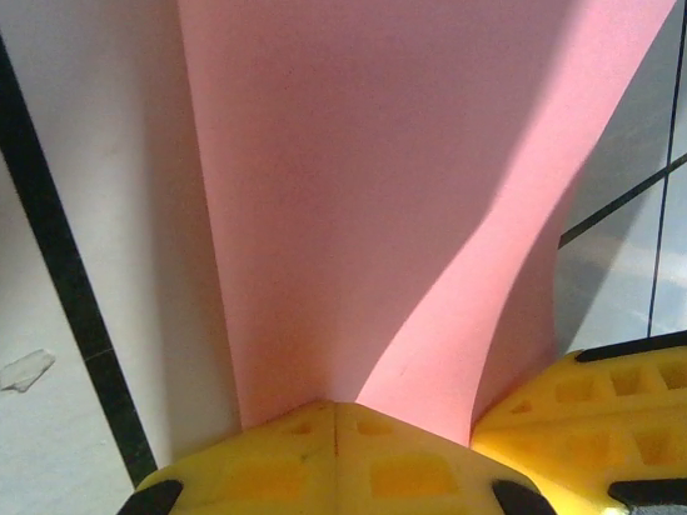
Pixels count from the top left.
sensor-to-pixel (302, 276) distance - 8.3cm
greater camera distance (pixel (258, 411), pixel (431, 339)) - pixel (431, 339)
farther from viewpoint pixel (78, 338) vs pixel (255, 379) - pixel (255, 379)
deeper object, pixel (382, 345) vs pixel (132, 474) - pixel (382, 345)
